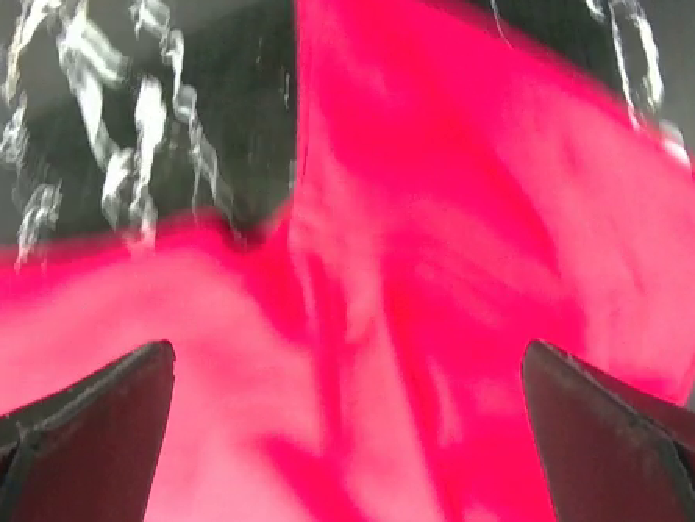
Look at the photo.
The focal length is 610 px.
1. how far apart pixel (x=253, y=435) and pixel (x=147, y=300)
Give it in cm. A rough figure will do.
8 centimeters
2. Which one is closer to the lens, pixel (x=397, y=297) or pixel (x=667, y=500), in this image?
Pixel (x=667, y=500)
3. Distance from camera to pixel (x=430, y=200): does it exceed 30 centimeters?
No
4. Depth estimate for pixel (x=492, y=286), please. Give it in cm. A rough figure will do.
27 centimeters
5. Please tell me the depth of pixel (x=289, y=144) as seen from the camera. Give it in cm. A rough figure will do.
27 centimeters
